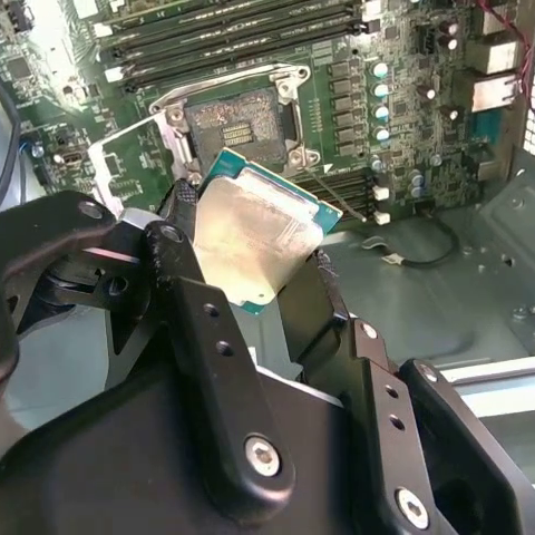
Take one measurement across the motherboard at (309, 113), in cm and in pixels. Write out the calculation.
True size ≈ 30.2 cm
Endpoints: (21, 113), (499, 113)
Apparent size = 499 − 21 = 478 px
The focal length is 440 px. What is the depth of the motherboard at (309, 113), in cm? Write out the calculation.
Depth = focal length × true size / apparent size = 440 × 30.2 / 478 = 27.8 cm
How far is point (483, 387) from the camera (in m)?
0.211
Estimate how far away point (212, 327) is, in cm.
8.3
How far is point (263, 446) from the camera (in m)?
0.063
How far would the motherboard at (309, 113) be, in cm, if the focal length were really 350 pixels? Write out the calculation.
Depth = focal length × true size / apparent size = 350 × 30.2 / 478 = 22.1 cm
